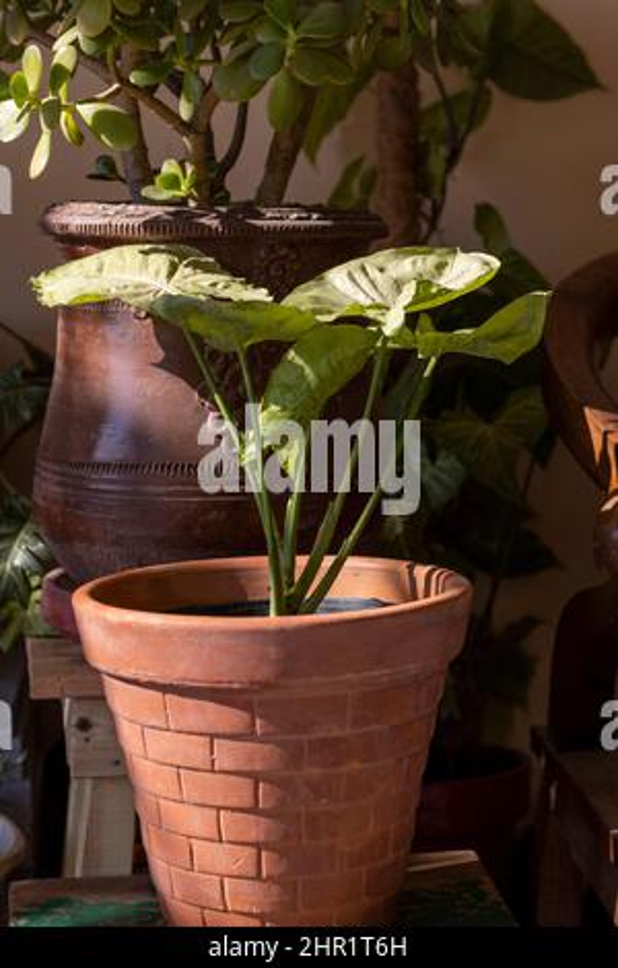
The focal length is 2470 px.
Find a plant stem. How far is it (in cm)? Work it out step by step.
Position in the image: (347, 480)
Edges: (297, 606), (386, 342)
Span in pixels = √((386 - 297)² + (606 - 342)²) = 279 px
Physical span ≈ 17.4 cm
Distance = focal length × physical span / span in pixels = 2470 × 17.4 / 279 = 154.0 cm
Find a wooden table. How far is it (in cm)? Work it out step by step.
Position in the image: (139, 905)
Edges: (11, 905), (497, 896)
Span in pixels = √((497 - 11)² + (905 - 896)²) = 486 px
Physical span ≈ 31.7 cm
Distance = focal length × physical span / span in pixels = 2470 × 31.7 / 486 = 161.1 cm
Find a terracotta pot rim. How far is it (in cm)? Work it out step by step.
Position in the image: (277, 623)
Edges: (75, 598), (470, 590)
Span in pixels = √((470 - 75)² + (598 - 590)²) = 395 px
Physical span ≈ 24.6 cm
Distance = focal length × physical span / span in pixels = 2470 × 24.6 / 395 = 153.8 cm
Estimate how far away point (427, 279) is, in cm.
150.9
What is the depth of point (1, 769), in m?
2.070
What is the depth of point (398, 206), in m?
2.242
